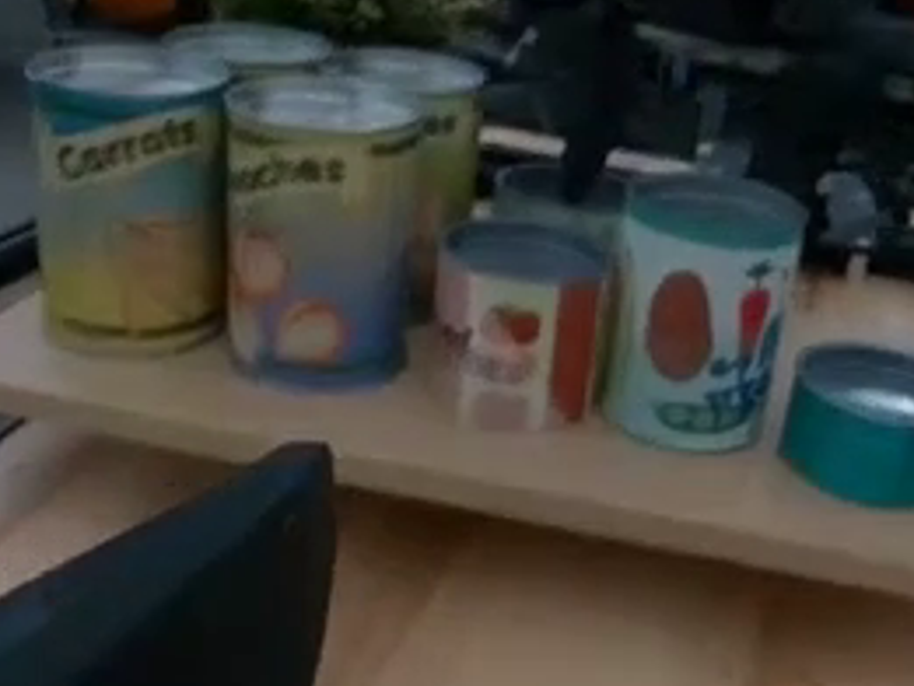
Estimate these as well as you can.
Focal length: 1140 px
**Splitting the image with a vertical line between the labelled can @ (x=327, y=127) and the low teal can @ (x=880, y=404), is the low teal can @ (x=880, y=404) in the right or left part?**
right

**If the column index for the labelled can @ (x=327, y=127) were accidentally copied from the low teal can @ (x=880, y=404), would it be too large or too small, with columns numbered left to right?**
too large

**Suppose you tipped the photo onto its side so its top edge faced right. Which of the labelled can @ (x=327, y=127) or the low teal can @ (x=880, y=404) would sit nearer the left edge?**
the low teal can

